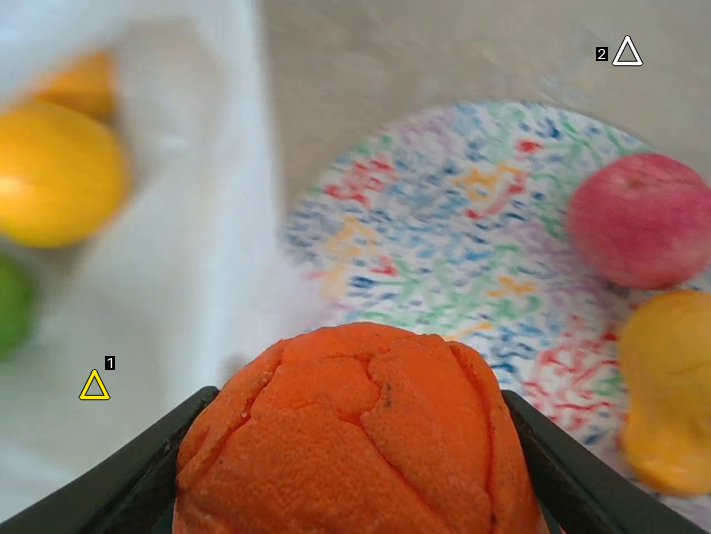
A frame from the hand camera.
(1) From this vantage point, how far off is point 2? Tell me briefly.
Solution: Its depth is about 26.1 cm.
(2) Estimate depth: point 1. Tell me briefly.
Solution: That's 25.1 cm.
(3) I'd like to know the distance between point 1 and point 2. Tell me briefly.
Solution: About 37.2 cm.
